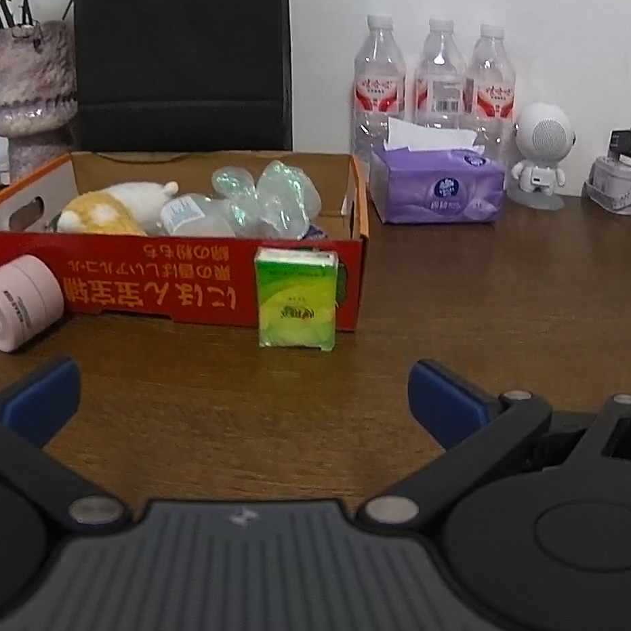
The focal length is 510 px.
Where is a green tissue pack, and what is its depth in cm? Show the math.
Location: (298, 297)
Opposite edges: (256, 297), (337, 301)
Apparent size = sqrt((337 - 256)^2 + (301 - 297)^2) = 81 px
Actual size ≈ 5.1 cm
Distance from the camera = focal length * actual size / apparent size = 510 * 5.1 / 81 = 32.1 cm
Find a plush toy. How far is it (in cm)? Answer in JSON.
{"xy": [110, 210], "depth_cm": 39.9}
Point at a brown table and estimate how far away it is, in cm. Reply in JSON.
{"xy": [517, 331], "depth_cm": 33.4}
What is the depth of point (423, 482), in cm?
6.2
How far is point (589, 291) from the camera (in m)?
0.38
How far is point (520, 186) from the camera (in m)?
0.60
